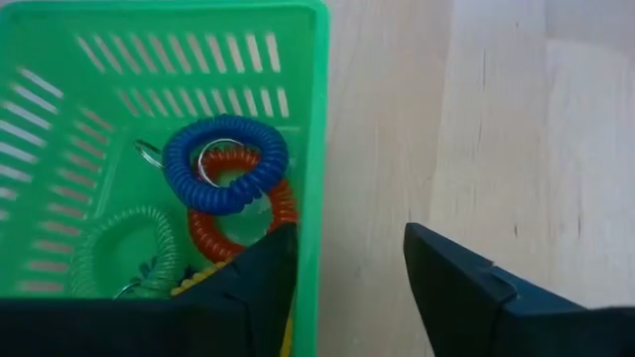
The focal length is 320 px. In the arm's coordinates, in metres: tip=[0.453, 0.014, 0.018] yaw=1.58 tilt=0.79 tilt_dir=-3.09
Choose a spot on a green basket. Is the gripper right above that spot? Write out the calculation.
Green basket: at (120, 69)
Spot straight below the gripper: (348, 251)
Offset right in the image ≈ -0.087 m
Offset up in the image ≈ 0.065 m
Image right, in the arm's axes = (cos(yaw), sin(yaw)) = (cos(1.58), sin(1.58)) = (-0.009, 1.000)
Image up, in the arm's axes = (-sin(yaw), cos(yaw)) = (-1.000, -0.009)
Move = offset right × image right + offset up × image up = -0.087 × (-0.009, 1.000) + 0.065 × (-1.000, -0.009) = (-0.064, -0.088) m
New position = tip + move = (0.453, 0.014) + (-0.064, -0.088) = (0.389, -0.074) m
Distance to move = √((-0.064)² + (-0.088)²) = 0.109 m
Lined up (within 0.02 m)? 0.109 ≥ 0.02, so no
